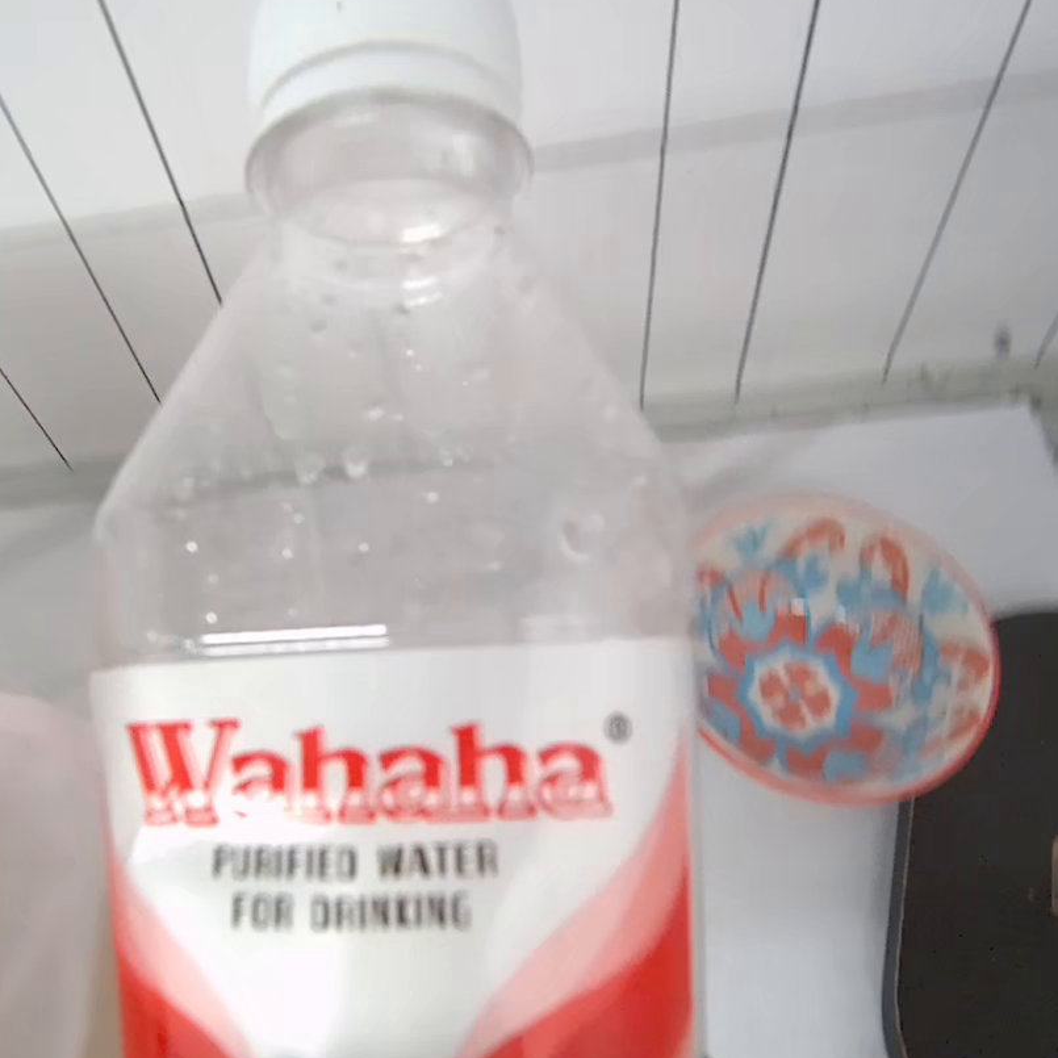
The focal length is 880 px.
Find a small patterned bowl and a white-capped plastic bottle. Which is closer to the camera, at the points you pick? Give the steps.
Small patterned bowl: pixel (833, 645), depth ≈ 39.3 cm
White-capped plastic bottle: pixel (405, 770), depth ≈ 6.4 cm
Compare the depths: 6.4 < 39.3
Closer: white-capped plastic bottle
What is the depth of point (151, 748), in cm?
7.0
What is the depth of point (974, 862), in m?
0.34
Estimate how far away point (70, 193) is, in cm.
38.5
